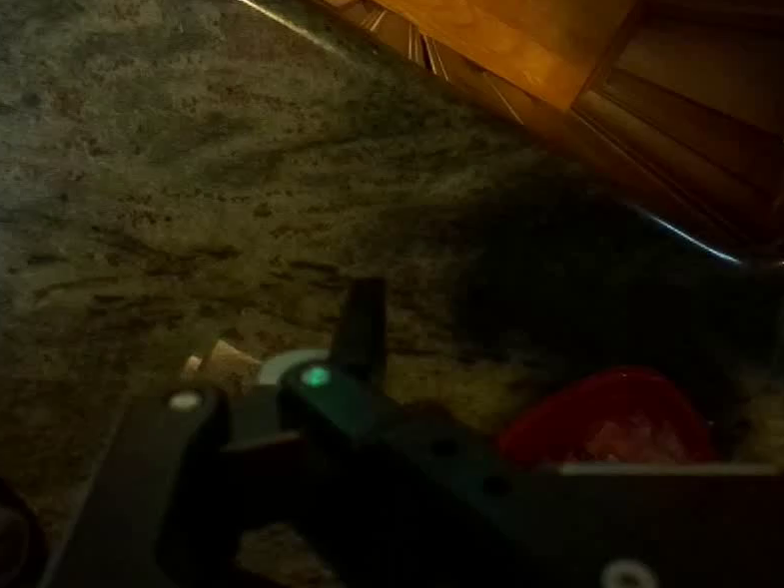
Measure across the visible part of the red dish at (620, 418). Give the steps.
Physical size ≈ 13.3 cm
Edges: (516, 417), (700, 413)
Size in the image = √((700 − 516)² + (417 − 413)²) = 184 px
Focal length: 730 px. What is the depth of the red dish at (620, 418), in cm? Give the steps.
Distance from the camera = focal length × physical size / size in the image = 730 × 13.3 / 184 = 52.8 cm
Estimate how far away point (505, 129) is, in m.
0.47
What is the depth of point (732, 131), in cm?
73.4
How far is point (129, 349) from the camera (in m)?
0.51
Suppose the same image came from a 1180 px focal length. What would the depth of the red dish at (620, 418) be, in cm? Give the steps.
Distance from the camera = focal length × physical size / size in the image = 1180 × 13.3 / 184 = 85.3 cm
